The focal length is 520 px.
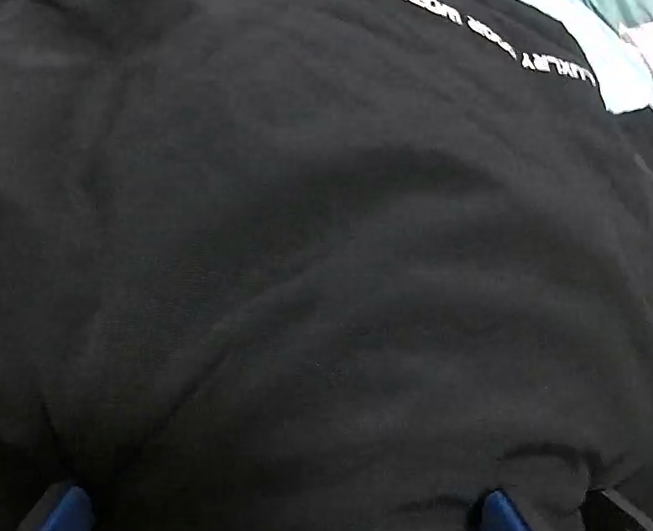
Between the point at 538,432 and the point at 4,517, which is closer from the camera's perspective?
the point at 4,517

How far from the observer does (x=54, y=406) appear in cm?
9.2

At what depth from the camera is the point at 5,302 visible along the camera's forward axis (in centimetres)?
9.4

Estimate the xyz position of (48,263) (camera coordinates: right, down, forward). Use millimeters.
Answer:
(-58, -2, 98)

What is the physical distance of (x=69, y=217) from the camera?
0.333 ft

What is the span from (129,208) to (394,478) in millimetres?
76

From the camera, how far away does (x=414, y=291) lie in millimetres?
104

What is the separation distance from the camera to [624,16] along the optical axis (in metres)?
0.678

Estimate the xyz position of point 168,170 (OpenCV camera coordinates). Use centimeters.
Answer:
(-3.3, -2.1, 10.5)

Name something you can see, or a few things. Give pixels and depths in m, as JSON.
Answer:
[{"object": "black garment", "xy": [269, 291], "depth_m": 0.099}]

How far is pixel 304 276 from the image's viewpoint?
0.331 ft

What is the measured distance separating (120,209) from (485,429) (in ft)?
0.290

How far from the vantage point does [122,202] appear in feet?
0.338

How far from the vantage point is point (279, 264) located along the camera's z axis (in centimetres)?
10.1

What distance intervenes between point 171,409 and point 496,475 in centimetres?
6.8
